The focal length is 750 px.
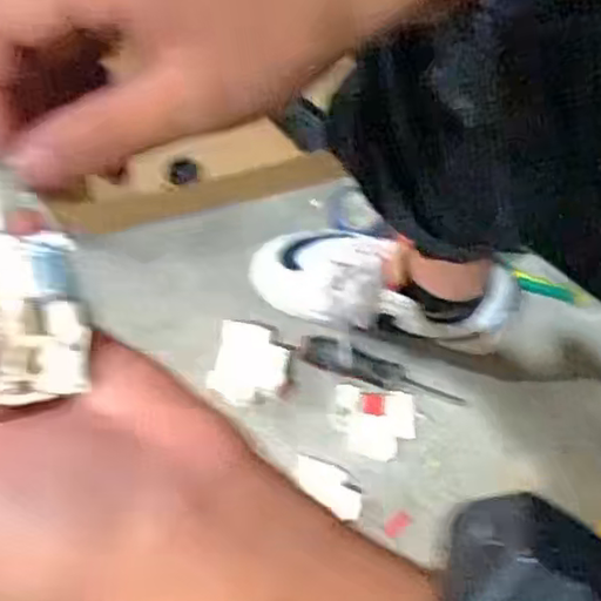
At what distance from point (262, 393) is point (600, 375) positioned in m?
0.356

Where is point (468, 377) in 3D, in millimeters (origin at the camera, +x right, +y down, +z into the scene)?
(176, 80, 793)

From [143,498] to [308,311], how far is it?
0.622 m

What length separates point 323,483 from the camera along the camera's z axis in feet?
2.444

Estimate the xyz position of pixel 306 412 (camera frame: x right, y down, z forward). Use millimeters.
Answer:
(6, 114, 769)

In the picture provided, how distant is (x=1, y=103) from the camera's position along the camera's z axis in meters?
0.218

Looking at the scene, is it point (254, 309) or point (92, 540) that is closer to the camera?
point (92, 540)

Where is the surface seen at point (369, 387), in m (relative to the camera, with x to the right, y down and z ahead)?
(0.071, 0.090, 0.780)

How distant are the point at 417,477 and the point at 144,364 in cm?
57.7

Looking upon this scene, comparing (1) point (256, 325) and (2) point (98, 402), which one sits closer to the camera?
(2) point (98, 402)

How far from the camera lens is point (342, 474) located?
2.454 feet

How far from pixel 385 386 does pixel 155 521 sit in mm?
626

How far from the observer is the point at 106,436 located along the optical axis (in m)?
0.173

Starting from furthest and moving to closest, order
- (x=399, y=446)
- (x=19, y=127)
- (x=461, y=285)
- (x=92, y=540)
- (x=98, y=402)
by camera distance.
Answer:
(x=399, y=446), (x=461, y=285), (x=19, y=127), (x=98, y=402), (x=92, y=540)

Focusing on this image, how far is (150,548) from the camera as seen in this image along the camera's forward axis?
0.164 meters

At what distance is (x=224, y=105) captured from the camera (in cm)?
23.7

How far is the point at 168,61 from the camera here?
22.0cm

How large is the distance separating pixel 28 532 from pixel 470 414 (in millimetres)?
664

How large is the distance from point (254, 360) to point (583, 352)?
1.151 ft

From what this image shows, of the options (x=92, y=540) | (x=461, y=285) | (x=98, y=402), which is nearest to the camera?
(x=92, y=540)

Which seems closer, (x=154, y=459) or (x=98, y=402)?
(x=154, y=459)

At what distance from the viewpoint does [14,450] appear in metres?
0.163

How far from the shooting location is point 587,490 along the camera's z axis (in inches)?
29.27
